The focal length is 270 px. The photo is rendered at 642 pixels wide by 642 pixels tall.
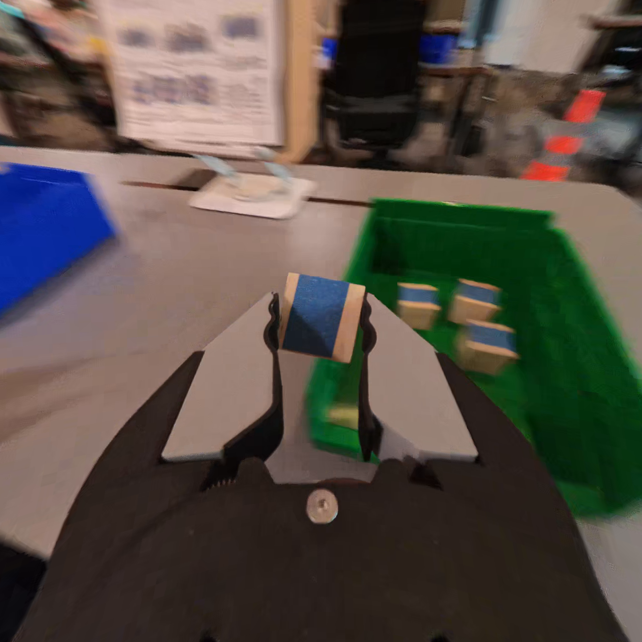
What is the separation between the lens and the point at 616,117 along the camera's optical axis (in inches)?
119.17

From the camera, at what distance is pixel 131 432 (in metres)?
0.066

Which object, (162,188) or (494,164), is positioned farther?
(494,164)

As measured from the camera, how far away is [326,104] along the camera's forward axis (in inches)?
88.14

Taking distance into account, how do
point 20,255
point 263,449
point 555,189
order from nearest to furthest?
point 263,449 < point 20,255 < point 555,189

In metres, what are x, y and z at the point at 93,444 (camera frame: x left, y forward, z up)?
(0.222, 0.262, -0.121)

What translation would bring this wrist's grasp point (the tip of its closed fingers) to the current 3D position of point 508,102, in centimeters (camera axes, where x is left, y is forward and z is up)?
(-249.2, 343.4, 289.1)

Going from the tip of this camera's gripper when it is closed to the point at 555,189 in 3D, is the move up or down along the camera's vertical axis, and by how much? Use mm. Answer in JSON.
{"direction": "up", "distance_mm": 252}

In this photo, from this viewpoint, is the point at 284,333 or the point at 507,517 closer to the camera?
the point at 507,517

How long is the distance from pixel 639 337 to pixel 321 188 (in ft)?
1.829

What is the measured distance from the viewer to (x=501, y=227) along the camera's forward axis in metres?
0.330

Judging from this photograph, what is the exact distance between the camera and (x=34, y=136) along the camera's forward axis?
3.451 meters

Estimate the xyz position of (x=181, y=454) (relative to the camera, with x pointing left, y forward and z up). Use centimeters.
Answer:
(3.2, 6.2, -3.1)

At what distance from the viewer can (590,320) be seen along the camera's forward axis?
0.223m

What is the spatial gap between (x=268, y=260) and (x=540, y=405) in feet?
1.270

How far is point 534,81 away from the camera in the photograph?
422.8 cm

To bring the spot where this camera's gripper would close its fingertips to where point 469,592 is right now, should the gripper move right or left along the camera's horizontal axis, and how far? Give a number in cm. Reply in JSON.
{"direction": "right", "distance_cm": 2.3}

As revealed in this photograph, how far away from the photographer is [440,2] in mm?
4360

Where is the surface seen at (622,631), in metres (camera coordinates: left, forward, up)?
(-0.045, 0.040, -0.046)

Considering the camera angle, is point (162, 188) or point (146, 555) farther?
point (162, 188)

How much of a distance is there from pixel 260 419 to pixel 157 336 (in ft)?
1.108

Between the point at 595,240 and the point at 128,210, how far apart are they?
2.832ft

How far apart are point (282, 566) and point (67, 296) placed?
52.2 centimetres

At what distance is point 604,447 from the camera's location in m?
0.186

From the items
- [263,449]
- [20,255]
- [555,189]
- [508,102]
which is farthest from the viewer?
[508,102]

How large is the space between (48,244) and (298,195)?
1.403ft

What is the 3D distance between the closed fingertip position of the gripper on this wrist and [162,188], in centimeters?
66.8
